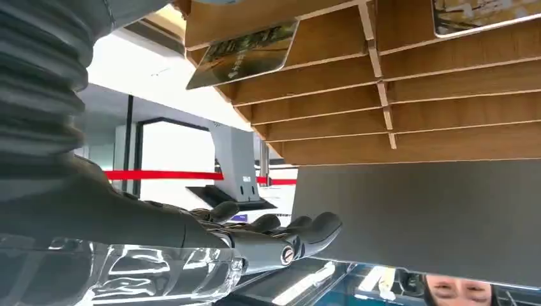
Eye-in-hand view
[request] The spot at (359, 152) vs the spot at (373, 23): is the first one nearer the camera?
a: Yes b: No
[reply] b
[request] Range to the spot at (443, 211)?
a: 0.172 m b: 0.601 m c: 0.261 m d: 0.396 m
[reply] c
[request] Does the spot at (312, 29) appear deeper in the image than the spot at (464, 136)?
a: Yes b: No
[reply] b
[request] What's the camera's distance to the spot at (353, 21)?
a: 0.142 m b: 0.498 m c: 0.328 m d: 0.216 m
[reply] a
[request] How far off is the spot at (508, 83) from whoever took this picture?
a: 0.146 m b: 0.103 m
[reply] a
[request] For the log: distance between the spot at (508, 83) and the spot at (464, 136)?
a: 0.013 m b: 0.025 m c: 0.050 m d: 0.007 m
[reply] c
